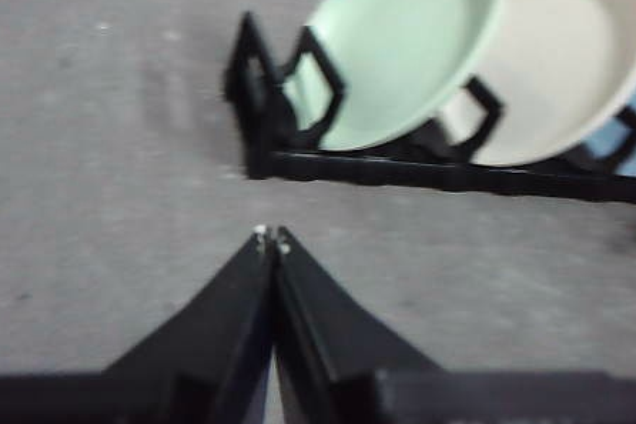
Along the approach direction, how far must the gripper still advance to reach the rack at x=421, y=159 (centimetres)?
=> 35.3
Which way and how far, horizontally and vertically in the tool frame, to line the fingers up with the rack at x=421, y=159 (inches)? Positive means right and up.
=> (4.7, -5.4)
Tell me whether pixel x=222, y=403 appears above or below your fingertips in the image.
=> below
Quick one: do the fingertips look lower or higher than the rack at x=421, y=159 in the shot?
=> lower
